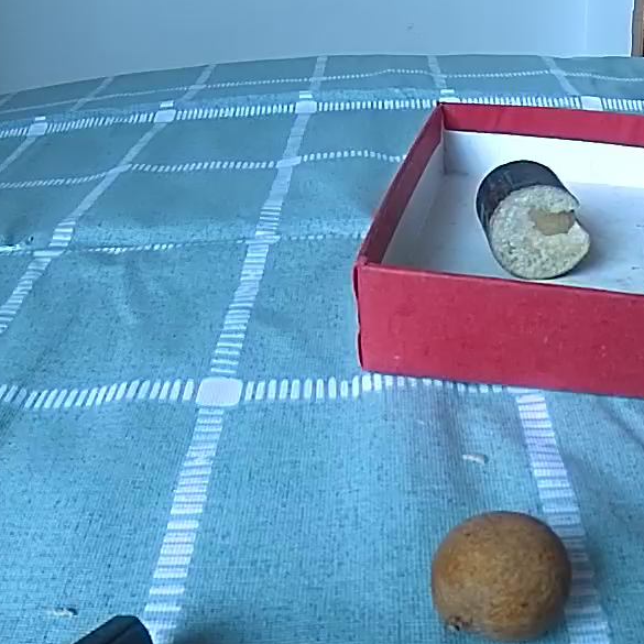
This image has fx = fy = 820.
<question>Suppose a fan blew on the brown round fruit at column 502, row 576 from the side that faces the centre of the picture. Which way would it get pushed, right or left?</question>
<answer>right</answer>
<question>Would the horizontal pixel coordinate of the centre be larger than that of the brown round fruit at column 502, row 576?</question>
<answer>no</answer>
<question>To tow the checked teal cloth at column 10, row 416 toward the nearer side edge of the picture, do you pull it left?</question>
<answer>yes</answer>
